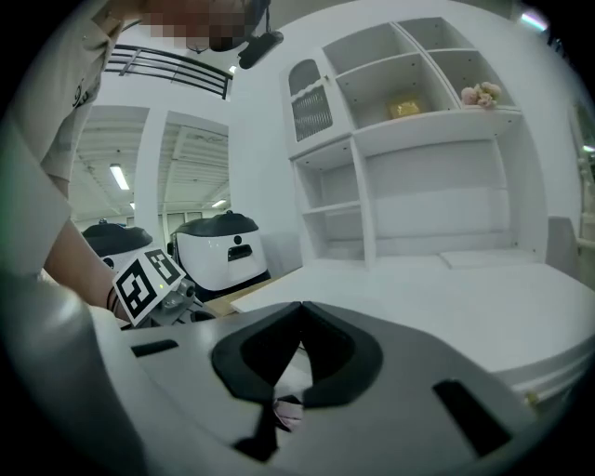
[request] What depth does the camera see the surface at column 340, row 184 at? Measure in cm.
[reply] Depth: 70.9 cm.
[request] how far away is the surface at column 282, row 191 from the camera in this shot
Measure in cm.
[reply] 98.2 cm or so.
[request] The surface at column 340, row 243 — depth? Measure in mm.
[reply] Depth: 754 mm.
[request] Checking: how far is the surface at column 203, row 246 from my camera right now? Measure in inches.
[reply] Estimated at 25.2 in.
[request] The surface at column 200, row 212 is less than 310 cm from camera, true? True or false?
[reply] False.
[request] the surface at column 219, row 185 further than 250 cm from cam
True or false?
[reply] True.
